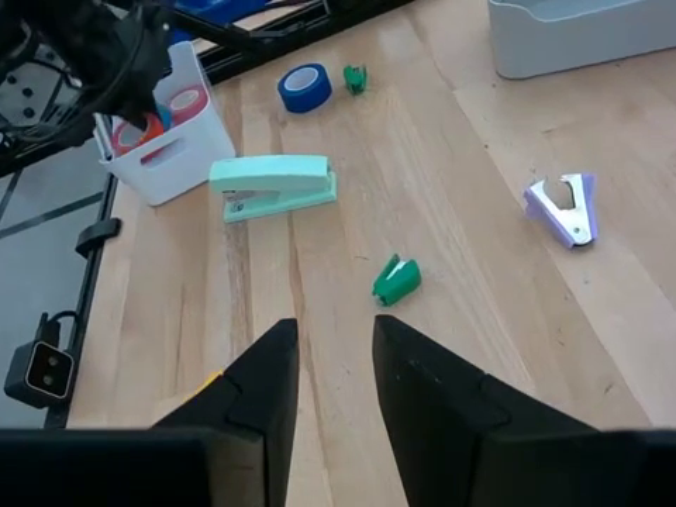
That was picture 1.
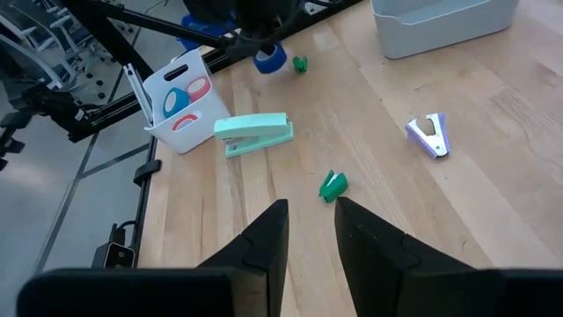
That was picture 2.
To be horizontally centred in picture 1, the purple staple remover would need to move left.
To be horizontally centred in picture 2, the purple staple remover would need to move left.
